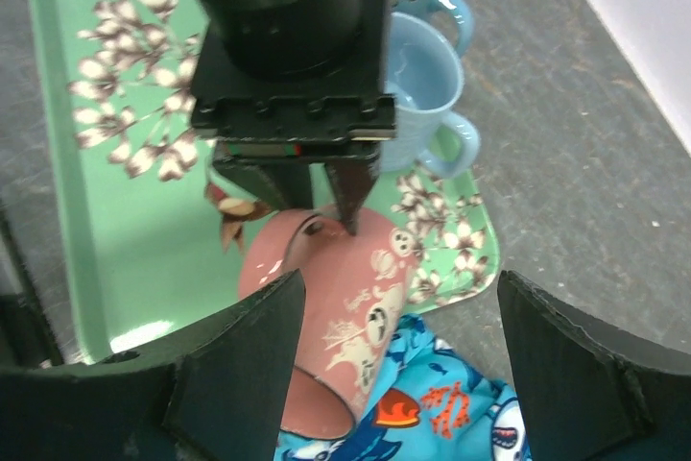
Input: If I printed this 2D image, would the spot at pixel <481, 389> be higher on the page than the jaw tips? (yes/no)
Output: No.
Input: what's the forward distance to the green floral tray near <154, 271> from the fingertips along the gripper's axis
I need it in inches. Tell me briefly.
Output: 2.8 in.
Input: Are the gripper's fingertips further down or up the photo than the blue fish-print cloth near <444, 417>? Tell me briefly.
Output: In the photo, the gripper's fingertips appear further up.
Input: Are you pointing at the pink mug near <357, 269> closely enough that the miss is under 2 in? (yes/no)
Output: No.
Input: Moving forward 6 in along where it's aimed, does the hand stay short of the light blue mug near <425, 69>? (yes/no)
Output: Yes.
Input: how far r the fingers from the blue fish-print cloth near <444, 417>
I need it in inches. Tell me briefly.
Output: Estimated at 7.3 in.
